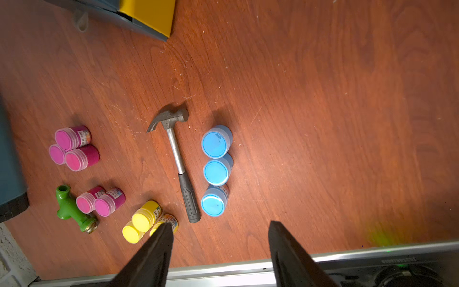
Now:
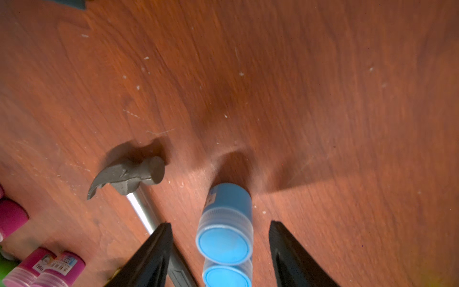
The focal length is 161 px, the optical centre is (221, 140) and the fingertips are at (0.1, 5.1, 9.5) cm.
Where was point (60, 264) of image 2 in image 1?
[112, 192]
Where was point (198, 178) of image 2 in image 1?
[205, 123]
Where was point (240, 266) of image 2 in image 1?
[223, 160]
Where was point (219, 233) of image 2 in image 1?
[212, 136]
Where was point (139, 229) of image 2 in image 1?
[167, 164]
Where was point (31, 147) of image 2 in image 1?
[118, 108]
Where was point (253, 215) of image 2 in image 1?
[233, 147]
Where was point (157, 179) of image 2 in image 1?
[185, 119]
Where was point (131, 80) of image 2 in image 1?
[178, 71]
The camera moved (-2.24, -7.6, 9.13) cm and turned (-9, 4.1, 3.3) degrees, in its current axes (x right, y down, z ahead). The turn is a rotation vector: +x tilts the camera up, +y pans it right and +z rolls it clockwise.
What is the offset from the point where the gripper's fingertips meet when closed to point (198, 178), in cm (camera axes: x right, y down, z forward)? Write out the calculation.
Match in image 1: (205, 123)
Lens distortion: small
With the camera's turn undone = (205, 123) rotated by (9, -4.1, -3.3) degrees = (191, 98)
Parallax in y = 98 - 178 = -80 px
Pixels from centre = 98 - 140 = -42 px
Depth = (focal length * move down - pixels from centre * move ahead) / parallax = (161 * (-7.6) - (-42) * 9.13) / (-80) = (-1223.6 - (-383.46)) / (-80) = -840.14 / (-80) = 10.5 cm
Right of the camera: about -1.5 cm
Down from the camera: about 2.3 cm
From the fingertips = (right, down, depth) - fingertips = (-1.5, 2.3, 10.5) - (0.1, 5.1, 9.5) = (-1.6, -2.8, 1.0) cm
Between the fingers? no
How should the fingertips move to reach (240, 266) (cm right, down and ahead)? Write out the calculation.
Match in image 1: (223, 160)
Lens distortion: small
With the camera's turn undone = (223, 160) rotated by (9, -4.1, -3.3) degrees = (212, 135)
Parallax in y = 135 - 266 = -131 px
Pixels from centre = 135 - 140 = -5 px
Depth = (focal length * move down - pixels from centre * move ahead) / parallax = (161 * (-7.6) - (-5) * 9.13) / (-131) = (-1223.6 - (-45.65)) / (-131) = -1177.95 / (-131) = 9.0 cm
Right of the camera: about 1.1 cm
Down from the camera: about 6.6 cm
From the fingertips = (right, down, depth) - fingertips = (1.1, 6.6, 9.0) - (0.1, 5.1, 9.5) = (1.0, 1.5, -0.5) cm
Between the fingers? maybe
